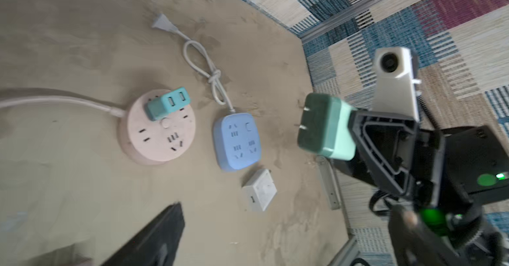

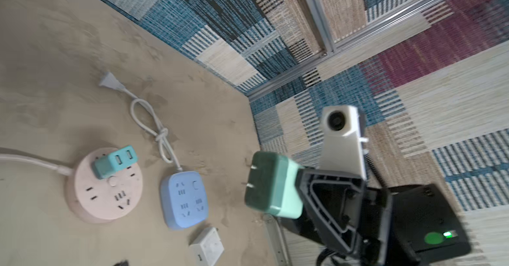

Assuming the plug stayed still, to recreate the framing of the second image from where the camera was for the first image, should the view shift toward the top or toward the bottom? toward the top
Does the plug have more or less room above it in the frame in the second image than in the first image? more
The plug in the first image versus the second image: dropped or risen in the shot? risen
